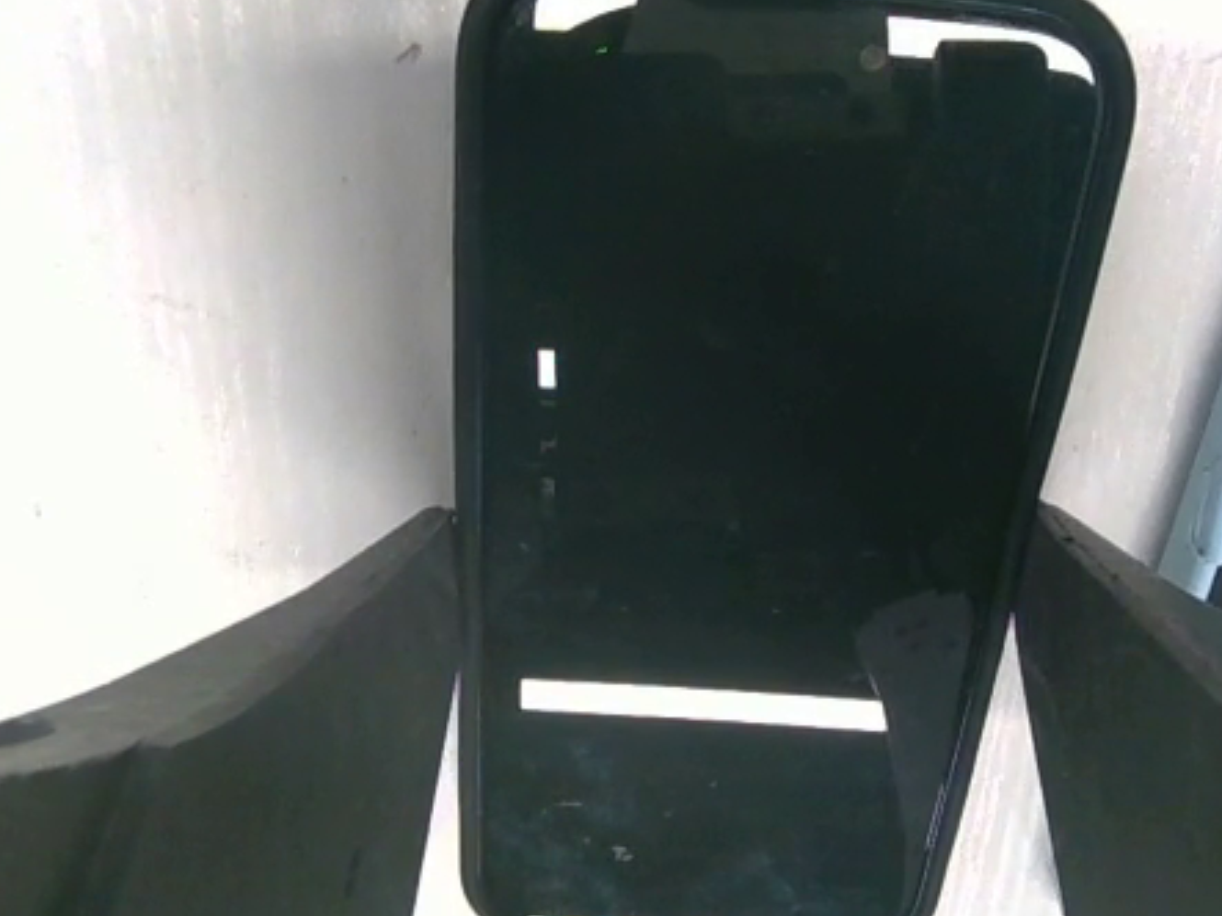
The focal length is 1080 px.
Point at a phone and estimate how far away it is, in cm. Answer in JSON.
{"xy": [784, 191], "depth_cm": 11.7}
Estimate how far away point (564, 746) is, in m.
0.15
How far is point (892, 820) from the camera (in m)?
0.16
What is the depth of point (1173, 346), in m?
0.14
